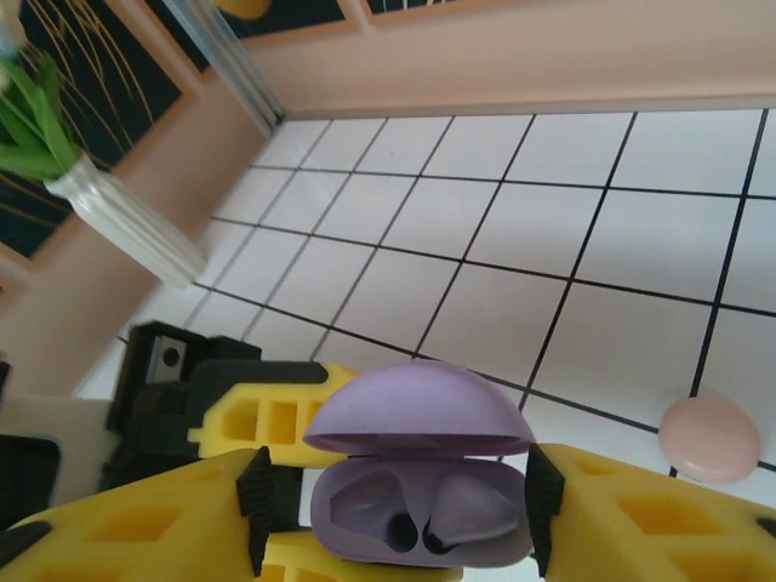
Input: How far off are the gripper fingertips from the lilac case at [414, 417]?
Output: Around 12 millimeters, I'd say.
